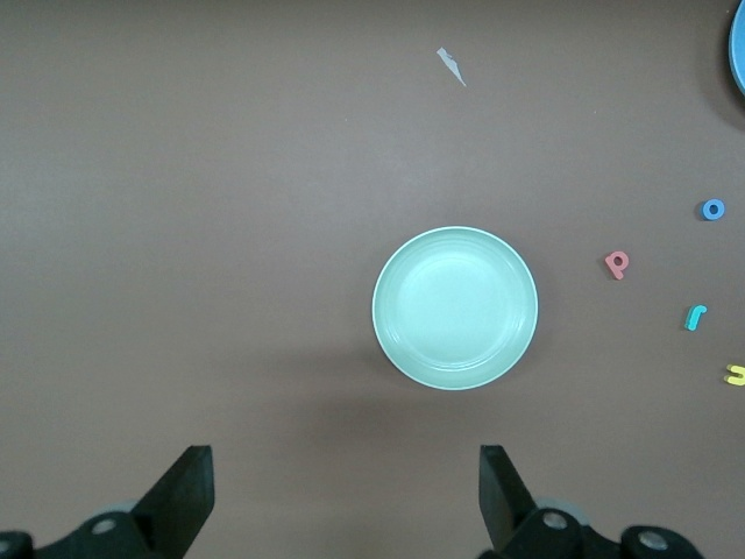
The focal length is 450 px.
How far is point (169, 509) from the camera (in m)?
0.118
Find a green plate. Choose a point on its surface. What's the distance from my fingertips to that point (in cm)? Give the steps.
Where the fingertips would meet: at (347, 455), depth ≈ 16.4 cm
Green plate: at (454, 297), depth ≈ 55.7 cm
Ahead = object depth − fingertip depth = 55.7 − 16.4 = 39.3 cm
Right of the fingertips ≈ 10.7 cm
Down from the fingertips ≈ -4.6 cm
Distance = √(ahead² + right² + down²) = √(39.3² + 10.7² + (-4.6)²) = 41.0 cm
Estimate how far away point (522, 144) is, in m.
0.547
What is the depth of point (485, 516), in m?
0.140
